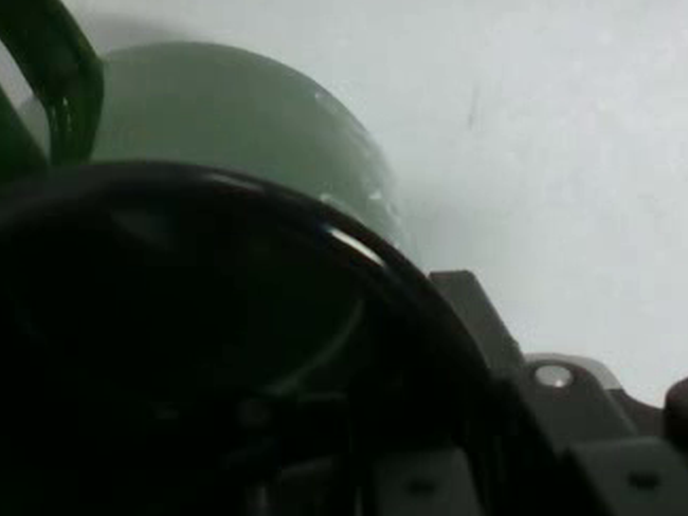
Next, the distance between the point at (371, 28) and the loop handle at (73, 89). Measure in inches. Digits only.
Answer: 3
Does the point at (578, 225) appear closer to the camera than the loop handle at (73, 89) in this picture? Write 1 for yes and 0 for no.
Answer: 0
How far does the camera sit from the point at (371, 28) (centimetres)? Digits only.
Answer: 24
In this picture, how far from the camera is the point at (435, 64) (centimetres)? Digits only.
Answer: 25
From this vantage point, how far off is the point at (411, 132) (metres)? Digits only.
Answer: 0.25
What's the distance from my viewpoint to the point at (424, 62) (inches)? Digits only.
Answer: 10
